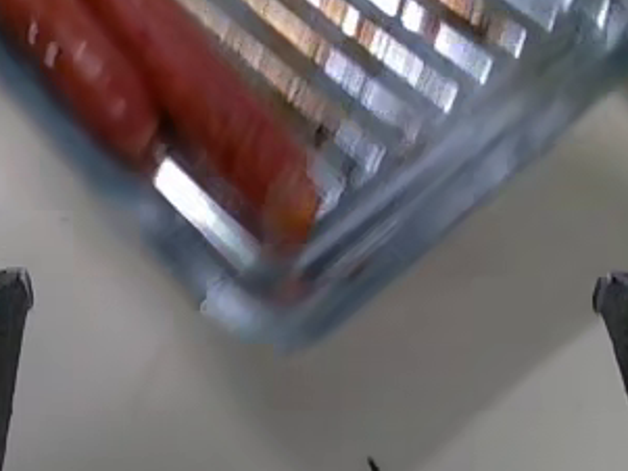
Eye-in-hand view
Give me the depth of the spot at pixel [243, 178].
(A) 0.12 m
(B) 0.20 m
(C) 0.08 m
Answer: (B)
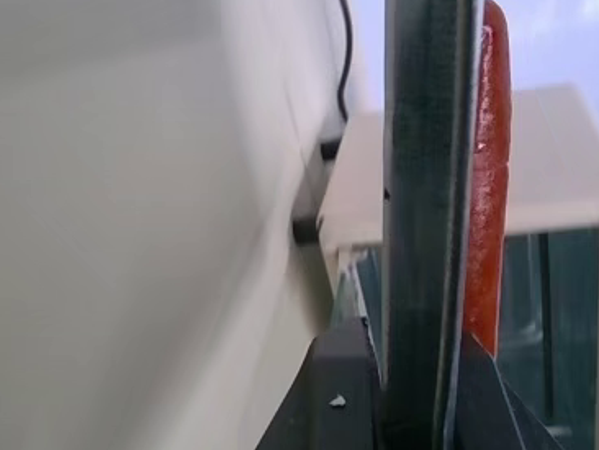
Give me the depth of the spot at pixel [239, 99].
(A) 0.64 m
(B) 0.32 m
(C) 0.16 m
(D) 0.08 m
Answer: (B)
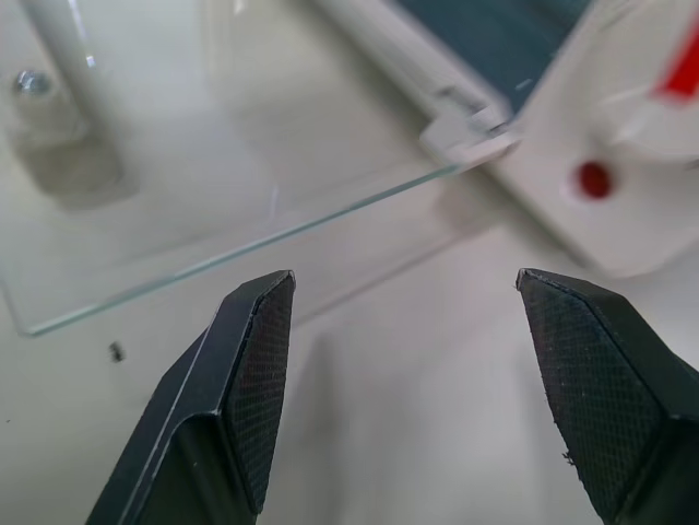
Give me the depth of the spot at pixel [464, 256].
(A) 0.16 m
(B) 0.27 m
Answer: (A)
